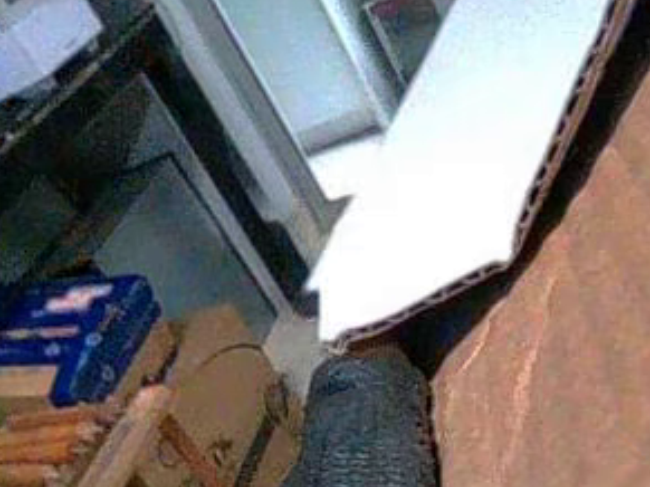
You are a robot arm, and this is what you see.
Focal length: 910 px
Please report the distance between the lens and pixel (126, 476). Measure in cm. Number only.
88.4

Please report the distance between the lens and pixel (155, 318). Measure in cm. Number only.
130.3

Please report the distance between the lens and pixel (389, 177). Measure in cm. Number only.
52.6

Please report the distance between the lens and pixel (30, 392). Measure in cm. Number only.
111.8

